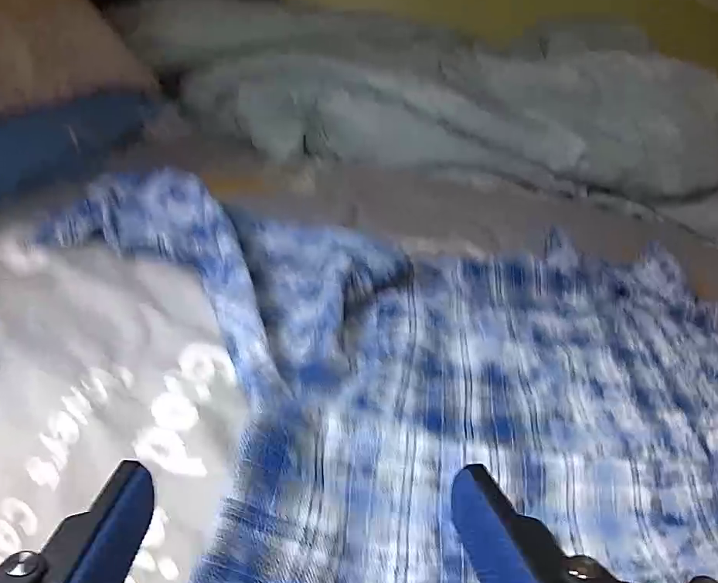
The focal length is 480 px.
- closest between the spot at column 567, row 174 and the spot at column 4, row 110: spot at column 4, row 110
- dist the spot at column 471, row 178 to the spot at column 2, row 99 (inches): 28.3
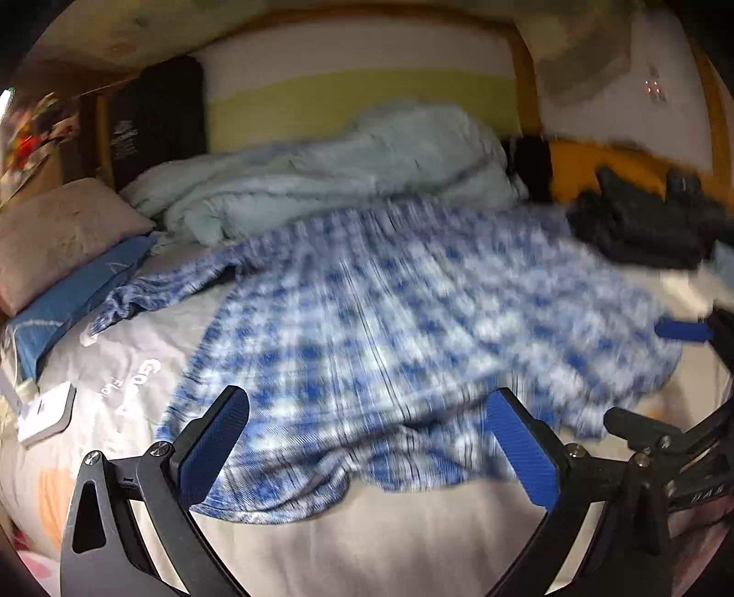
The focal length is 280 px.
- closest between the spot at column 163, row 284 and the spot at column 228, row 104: spot at column 163, row 284
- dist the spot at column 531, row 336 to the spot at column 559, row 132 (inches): 52.2
